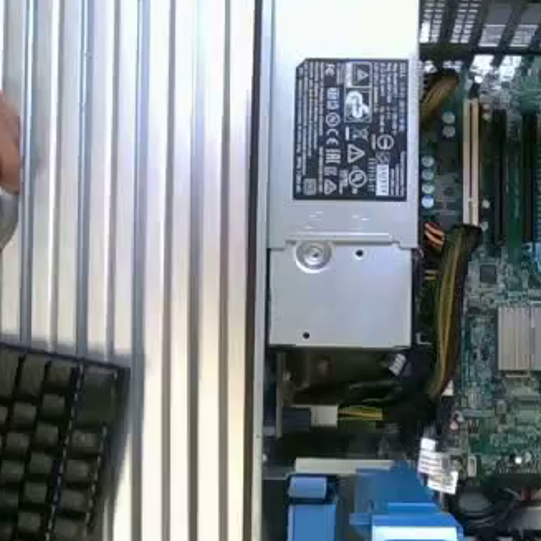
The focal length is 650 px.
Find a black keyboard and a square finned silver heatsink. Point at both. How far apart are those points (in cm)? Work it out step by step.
Black keyboard: at (19, 435), depth ≈ 41.5 cm
Square finned silver heatsink: at (533, 331), depth ≈ 41.8 cm
Difference across the image ≈ 33.7 cm
Depth difference = 41.8 − 41.5 = 0.3 cm
Total distance = √(difference across the image² + depth difference²) = √(33.7² + 0.3²) = 33.7 cm
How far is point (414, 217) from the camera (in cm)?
28.4
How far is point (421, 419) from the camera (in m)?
0.379
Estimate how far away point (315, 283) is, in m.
0.285
